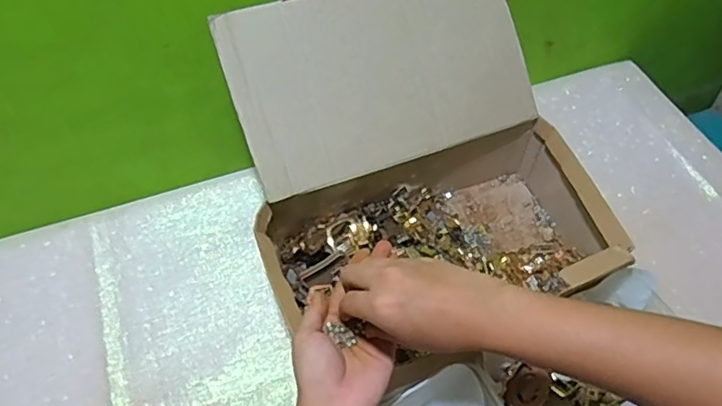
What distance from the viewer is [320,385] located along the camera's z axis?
0.412 m

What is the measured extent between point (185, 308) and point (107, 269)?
107 millimetres

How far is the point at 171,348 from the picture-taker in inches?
23.76

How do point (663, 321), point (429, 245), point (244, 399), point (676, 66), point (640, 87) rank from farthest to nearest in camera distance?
1. point (676, 66)
2. point (640, 87)
3. point (429, 245)
4. point (244, 399)
5. point (663, 321)

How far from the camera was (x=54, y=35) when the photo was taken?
0.540 metres

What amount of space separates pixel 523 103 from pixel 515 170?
110 mm

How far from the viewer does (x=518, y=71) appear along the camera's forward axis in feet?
2.037

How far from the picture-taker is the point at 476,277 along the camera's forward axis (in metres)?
0.386

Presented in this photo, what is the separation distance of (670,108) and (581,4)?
19.8 cm

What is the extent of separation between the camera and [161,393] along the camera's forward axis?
1.884ft

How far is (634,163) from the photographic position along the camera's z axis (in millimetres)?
713

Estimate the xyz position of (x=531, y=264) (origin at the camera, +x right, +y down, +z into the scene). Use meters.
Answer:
(0.187, 0.067, 0.611)

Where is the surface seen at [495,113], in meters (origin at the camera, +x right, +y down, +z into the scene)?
(0.151, -0.100, 0.623)

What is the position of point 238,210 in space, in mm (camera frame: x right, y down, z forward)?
(-145, 9, 699)

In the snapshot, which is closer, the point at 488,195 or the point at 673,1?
the point at 488,195

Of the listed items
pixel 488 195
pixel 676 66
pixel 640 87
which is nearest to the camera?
pixel 488 195

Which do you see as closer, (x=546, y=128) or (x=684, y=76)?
(x=546, y=128)

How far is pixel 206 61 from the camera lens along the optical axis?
1.953ft

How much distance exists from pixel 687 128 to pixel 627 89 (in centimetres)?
10.5

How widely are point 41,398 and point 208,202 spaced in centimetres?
25.7

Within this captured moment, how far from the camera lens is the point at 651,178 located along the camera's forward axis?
0.698 m

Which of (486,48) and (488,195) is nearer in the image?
(486,48)

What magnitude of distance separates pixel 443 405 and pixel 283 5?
0.415 m
